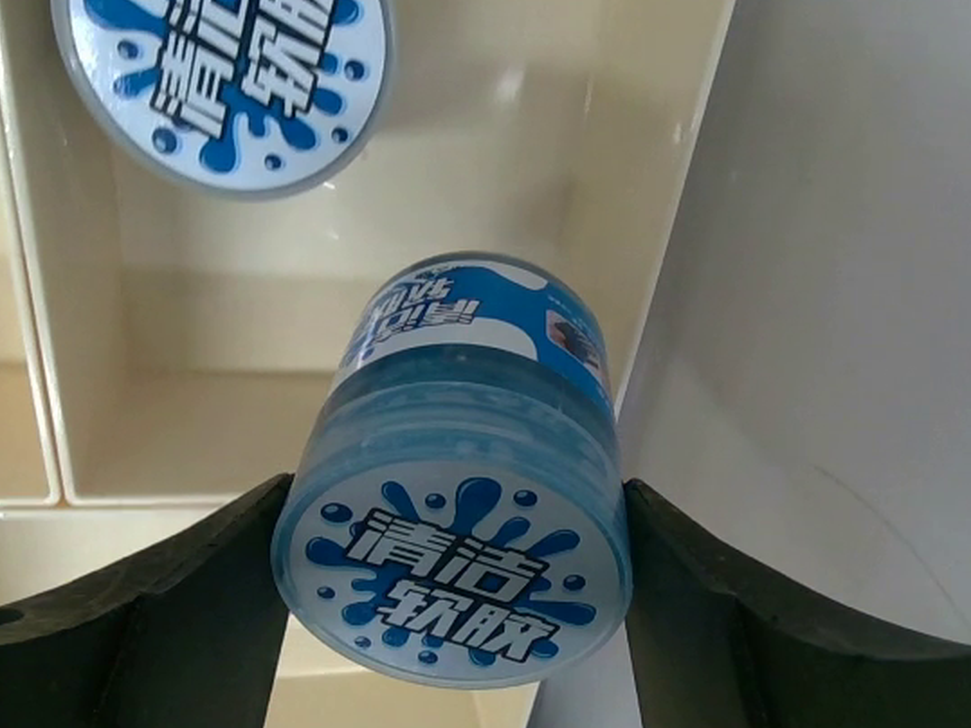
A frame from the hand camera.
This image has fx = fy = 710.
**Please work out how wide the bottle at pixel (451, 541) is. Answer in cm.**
5.6cm.

